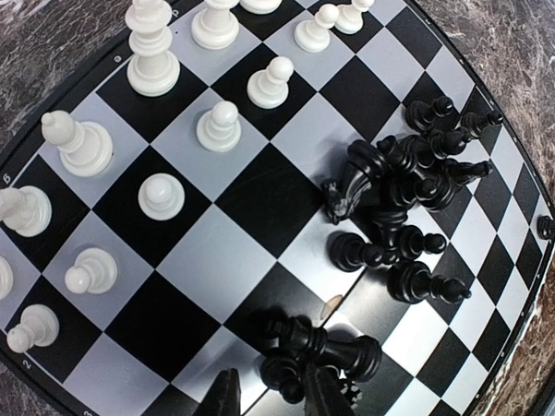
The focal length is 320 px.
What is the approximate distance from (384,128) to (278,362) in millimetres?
108

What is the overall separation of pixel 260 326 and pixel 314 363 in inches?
0.98

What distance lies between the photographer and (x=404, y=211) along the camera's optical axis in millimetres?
117

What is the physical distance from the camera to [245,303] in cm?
11.2

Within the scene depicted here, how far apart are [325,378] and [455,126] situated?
0.466ft

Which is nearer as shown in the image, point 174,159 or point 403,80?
point 174,159

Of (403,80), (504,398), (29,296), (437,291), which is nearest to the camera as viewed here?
(29,296)

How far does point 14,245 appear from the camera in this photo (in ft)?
0.290

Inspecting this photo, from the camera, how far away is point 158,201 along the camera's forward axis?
9.9cm

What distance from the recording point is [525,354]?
0.625 feet

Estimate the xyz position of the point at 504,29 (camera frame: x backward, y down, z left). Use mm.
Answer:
(-210, -165, -212)

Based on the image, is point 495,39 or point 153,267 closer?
point 153,267

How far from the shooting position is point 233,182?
11.4cm

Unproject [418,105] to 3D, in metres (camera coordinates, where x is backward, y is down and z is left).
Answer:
(-0.135, -0.049, -0.067)

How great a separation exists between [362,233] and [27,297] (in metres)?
0.136

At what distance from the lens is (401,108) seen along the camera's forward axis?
0.139 meters

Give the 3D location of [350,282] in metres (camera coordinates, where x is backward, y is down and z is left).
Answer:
(-0.125, 0.030, -0.030)

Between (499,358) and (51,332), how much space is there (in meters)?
0.241

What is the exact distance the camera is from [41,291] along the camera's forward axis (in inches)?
3.57

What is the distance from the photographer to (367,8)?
118mm

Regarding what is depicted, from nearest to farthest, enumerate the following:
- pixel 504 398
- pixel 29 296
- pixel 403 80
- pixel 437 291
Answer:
1. pixel 29 296
2. pixel 437 291
3. pixel 403 80
4. pixel 504 398

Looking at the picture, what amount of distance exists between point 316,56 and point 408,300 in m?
0.113
